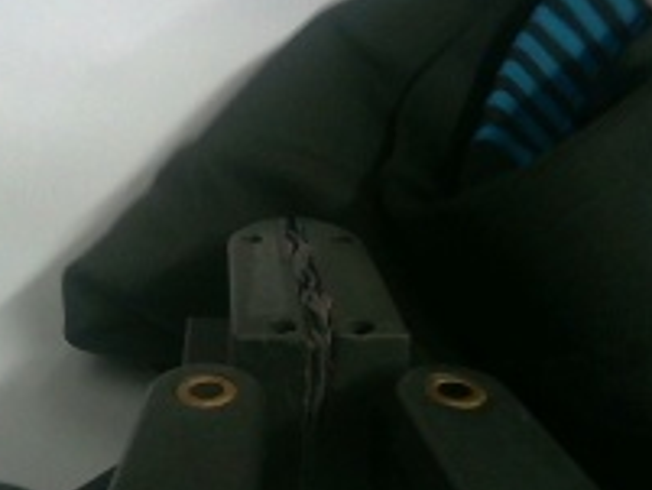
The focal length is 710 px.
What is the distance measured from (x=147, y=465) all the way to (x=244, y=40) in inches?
5.32

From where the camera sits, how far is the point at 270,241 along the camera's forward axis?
104 millimetres

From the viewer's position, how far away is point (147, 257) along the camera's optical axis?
0.10 metres

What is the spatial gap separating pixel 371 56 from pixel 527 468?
0.13m

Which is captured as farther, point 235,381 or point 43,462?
point 43,462

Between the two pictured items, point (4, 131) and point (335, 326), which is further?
point (4, 131)

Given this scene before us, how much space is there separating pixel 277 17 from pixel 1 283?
0.10 metres

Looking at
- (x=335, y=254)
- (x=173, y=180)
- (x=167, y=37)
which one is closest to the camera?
(x=335, y=254)

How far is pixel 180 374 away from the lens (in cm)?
7.5

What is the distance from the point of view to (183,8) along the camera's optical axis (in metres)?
0.17

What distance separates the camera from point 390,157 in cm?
16.2

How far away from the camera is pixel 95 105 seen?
0.14m

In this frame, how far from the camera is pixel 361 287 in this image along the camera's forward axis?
0.09m

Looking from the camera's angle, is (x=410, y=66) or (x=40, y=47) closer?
(x=40, y=47)

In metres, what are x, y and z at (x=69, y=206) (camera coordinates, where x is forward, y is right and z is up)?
(0.131, -0.049, 0.008)

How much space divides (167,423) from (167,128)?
96 millimetres

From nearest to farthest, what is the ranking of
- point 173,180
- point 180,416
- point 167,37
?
1. point 180,416
2. point 173,180
3. point 167,37

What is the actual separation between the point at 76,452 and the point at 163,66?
3.55 inches

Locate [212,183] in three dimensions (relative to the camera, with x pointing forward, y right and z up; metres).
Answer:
(0.124, -0.020, 0.011)

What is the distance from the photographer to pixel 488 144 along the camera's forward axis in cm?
17.1

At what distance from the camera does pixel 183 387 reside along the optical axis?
0.07m

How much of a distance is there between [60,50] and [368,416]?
0.11 meters

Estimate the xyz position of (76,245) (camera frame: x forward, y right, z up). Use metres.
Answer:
(0.127, -0.047, 0.000)
